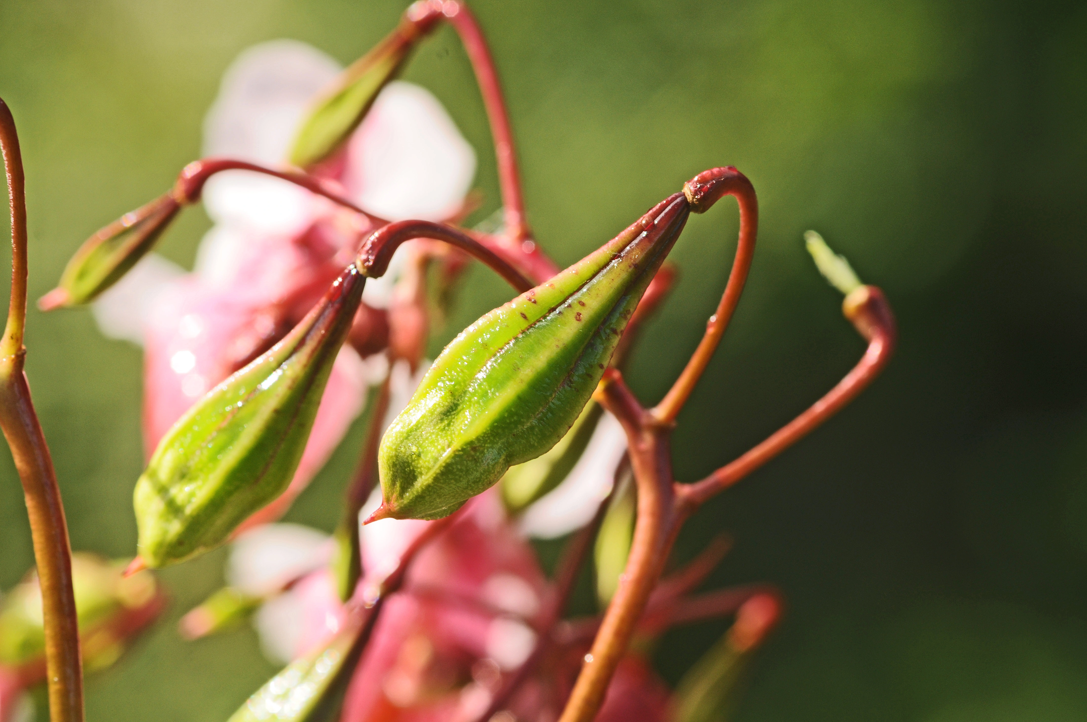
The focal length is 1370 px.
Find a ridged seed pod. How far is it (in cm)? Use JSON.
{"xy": [518, 376], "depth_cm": 6.7}
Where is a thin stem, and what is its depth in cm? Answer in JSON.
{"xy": [736, 277], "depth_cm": 7.3}
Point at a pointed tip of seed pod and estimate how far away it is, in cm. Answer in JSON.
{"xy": [832, 264], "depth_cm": 8.3}
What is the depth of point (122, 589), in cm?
10.4
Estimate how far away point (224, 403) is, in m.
0.072
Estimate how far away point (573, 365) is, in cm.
6.7
